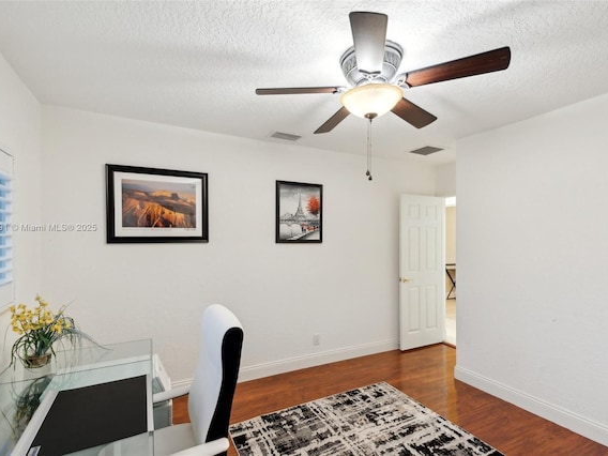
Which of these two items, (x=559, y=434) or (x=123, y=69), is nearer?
(x=123, y=69)

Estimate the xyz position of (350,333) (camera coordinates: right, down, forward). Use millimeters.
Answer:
(554, 1255, 3750)

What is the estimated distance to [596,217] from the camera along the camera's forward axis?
225cm

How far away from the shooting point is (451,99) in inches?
89.8

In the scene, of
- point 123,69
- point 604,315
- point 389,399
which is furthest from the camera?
point 389,399

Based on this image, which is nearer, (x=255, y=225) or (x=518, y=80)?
(x=518, y=80)

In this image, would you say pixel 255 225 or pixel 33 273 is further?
pixel 255 225

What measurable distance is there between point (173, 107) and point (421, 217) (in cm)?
317

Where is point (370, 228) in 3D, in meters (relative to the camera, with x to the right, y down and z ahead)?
(0.83, 0.01, 3.90)

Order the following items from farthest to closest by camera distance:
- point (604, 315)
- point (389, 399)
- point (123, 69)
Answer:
1. point (389, 399)
2. point (604, 315)
3. point (123, 69)

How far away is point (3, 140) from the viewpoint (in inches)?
67.8

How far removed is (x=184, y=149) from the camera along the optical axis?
2.87 m

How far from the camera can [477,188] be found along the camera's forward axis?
3.06 meters

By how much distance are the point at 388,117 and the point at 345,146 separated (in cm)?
86

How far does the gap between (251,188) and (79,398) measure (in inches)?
85.8

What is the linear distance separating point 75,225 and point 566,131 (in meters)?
3.88

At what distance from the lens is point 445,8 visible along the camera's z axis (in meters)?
1.38

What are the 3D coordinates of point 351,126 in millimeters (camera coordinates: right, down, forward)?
(434, -922, 2872)

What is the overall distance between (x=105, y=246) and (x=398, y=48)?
2566 mm

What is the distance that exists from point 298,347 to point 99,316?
1918 millimetres

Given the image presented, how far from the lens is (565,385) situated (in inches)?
94.9

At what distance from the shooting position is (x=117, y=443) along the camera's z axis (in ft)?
3.78

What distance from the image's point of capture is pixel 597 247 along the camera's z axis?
225 cm
